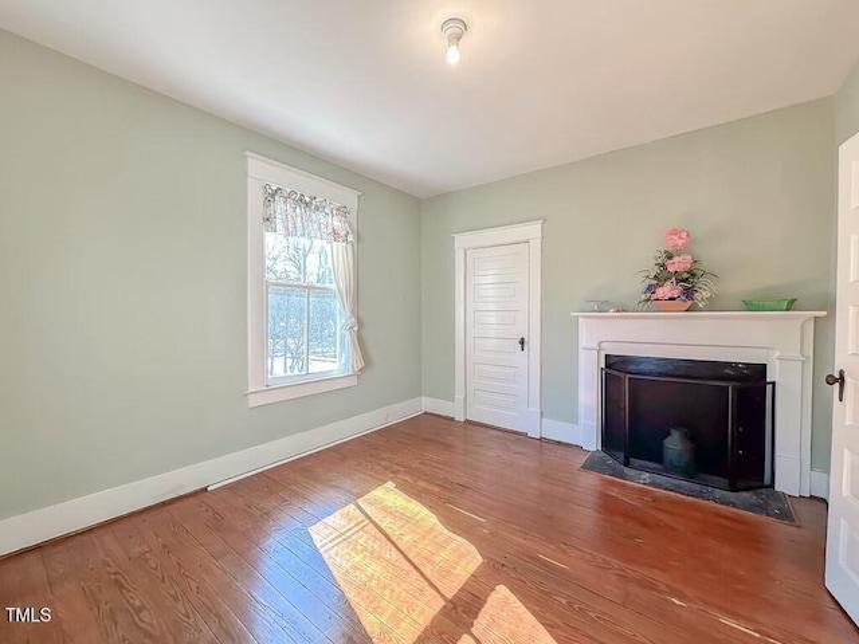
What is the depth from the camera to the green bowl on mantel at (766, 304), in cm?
247.9
